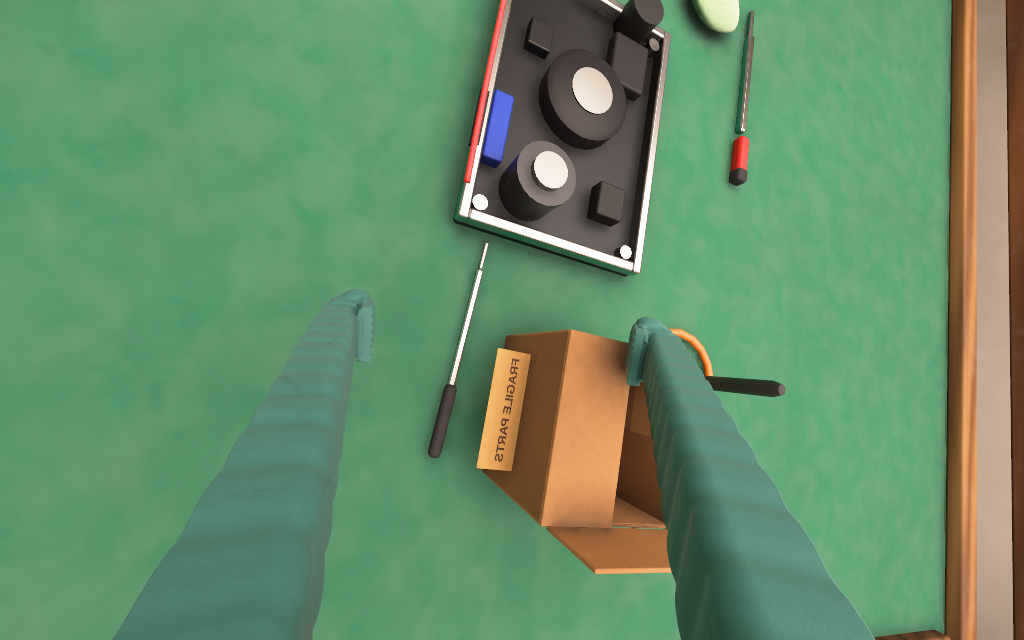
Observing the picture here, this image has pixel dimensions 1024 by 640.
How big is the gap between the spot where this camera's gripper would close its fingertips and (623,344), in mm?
95

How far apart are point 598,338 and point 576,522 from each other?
0.440 ft

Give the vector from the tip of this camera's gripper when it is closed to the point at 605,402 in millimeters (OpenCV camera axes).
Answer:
(78, 53, -4)

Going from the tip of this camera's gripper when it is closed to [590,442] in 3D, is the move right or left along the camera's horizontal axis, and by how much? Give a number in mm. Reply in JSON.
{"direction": "right", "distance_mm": 65}

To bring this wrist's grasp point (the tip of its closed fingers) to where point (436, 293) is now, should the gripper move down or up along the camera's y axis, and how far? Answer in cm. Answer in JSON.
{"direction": "up", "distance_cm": 3.6}

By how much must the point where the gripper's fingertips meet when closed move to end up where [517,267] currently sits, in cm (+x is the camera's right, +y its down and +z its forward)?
(1.3, -6.7, 12.2)

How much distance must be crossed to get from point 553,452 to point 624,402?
7.0 centimetres

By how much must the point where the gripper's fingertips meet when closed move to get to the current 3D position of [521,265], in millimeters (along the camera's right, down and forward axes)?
(17, -70, 124)

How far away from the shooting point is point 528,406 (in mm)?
329

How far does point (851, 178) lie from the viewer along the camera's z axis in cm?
67.9

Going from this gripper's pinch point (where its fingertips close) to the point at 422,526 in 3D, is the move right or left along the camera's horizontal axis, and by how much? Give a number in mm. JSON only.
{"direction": "left", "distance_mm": 77}

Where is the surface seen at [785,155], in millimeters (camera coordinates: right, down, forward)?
(428, -258, 614)

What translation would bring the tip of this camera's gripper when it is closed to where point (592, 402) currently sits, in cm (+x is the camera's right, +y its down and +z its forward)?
(6.7, 5.2, -0.9)

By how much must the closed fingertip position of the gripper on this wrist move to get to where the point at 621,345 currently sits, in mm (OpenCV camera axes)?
(93, 10, 5)

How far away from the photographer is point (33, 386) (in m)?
0.276

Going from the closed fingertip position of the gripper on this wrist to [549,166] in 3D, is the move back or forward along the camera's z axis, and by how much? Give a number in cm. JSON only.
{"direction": "forward", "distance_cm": 6.7}

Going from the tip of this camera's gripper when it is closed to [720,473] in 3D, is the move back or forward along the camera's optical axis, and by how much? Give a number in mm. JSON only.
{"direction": "back", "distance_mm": 201}

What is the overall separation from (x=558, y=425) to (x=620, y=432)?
0.180ft

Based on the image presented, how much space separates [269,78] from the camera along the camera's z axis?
13.63 inches

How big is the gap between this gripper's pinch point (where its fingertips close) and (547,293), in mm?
147
